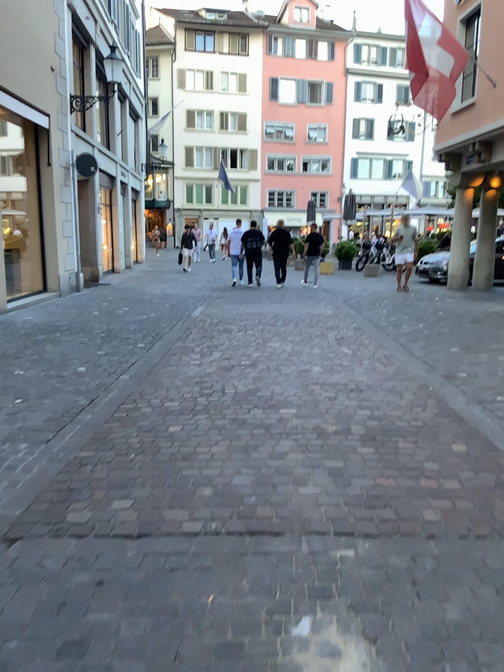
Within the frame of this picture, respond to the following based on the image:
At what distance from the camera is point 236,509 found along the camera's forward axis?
8.52 ft

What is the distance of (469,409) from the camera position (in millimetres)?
4195

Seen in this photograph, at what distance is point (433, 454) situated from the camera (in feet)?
10.8

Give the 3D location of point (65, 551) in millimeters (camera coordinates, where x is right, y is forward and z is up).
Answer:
(-754, 2262, -906)

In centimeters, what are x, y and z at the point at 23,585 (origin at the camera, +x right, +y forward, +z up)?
(-83, 204, -94)

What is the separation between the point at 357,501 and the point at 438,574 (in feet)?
2.07

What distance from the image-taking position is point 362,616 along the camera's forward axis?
72.1 inches

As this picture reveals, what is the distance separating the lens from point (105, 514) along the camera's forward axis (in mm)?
2568

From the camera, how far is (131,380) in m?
4.99

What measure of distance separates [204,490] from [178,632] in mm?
1040

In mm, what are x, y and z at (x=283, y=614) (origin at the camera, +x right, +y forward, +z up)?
(109, 1852, -952)

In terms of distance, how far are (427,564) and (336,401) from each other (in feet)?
7.12

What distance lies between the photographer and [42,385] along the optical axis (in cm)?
471

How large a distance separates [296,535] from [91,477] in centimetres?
122

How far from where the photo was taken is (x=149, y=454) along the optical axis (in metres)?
3.30

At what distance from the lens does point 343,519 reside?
8.22ft

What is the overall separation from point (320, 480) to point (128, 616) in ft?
4.32
